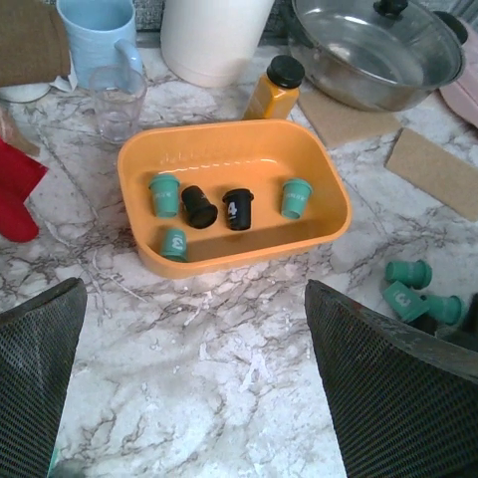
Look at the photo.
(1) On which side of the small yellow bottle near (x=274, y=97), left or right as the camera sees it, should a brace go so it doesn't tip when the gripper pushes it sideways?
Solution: Right
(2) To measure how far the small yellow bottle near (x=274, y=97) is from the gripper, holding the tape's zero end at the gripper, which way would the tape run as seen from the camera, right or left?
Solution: Right
